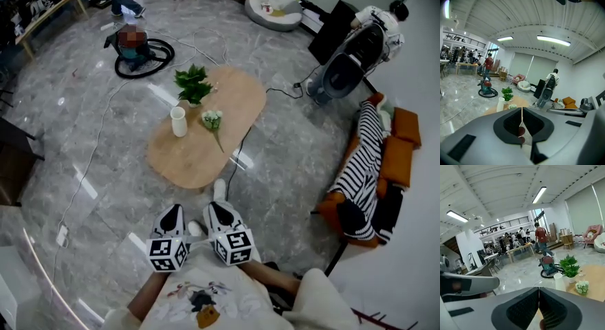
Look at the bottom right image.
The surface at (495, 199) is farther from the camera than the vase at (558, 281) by 7 feet.
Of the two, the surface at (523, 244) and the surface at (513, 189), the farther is the surface at (523, 244).
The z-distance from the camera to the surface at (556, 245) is 13 feet.
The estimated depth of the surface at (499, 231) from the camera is 17 feet.
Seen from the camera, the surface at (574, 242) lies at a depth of 11 feet.
